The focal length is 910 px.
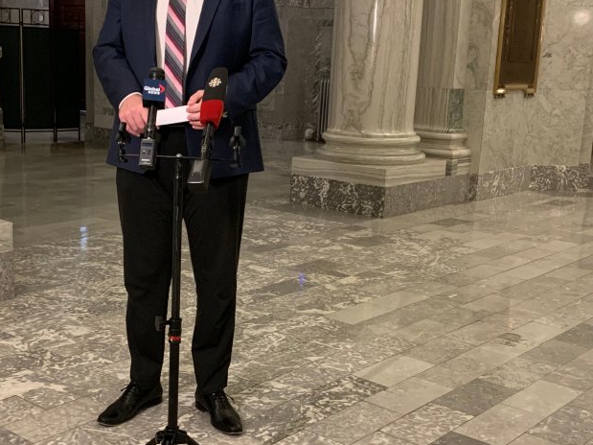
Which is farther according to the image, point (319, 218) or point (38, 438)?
point (319, 218)

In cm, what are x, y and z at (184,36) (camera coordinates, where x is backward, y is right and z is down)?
(-322, -40, -65)

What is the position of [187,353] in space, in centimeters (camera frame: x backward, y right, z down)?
(-448, -54, 65)

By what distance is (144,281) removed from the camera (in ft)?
11.3

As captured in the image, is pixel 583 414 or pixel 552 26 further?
pixel 552 26

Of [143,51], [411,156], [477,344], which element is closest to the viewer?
[143,51]

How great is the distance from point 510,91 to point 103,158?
5.31 meters

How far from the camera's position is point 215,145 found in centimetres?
325

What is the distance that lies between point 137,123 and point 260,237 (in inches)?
175

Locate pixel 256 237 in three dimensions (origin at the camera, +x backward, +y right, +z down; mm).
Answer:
(-7303, -324, 119)

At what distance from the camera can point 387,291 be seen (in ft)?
19.3

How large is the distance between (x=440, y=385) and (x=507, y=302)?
1650mm

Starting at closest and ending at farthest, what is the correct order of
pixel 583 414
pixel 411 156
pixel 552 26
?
pixel 583 414 < pixel 411 156 < pixel 552 26

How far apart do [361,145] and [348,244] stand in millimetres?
1579

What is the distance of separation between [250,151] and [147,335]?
83cm

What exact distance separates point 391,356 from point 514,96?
6.24 m

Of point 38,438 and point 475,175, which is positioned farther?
point 475,175

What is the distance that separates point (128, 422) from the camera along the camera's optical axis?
3.58 meters

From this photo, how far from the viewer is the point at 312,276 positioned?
6129 millimetres

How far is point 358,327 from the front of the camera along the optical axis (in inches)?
200

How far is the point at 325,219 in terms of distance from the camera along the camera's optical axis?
8.22 meters

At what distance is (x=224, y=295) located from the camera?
346cm

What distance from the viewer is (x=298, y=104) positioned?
16071 mm
